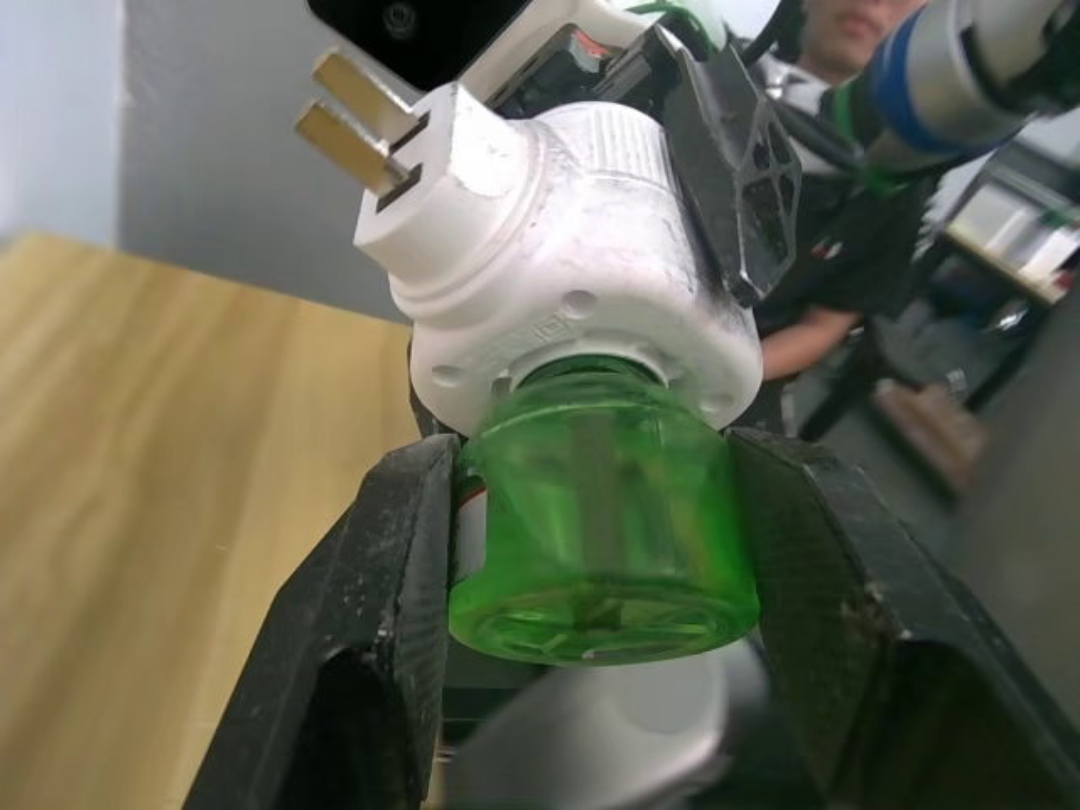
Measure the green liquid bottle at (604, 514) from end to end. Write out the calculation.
Real size ≈ 4.4 cm
Endpoints: (604, 356), (604, 665)
Size in the image = 665 − 356 = 309 px
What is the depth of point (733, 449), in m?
0.09
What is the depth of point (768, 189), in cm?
11.1
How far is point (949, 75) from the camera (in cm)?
23.9
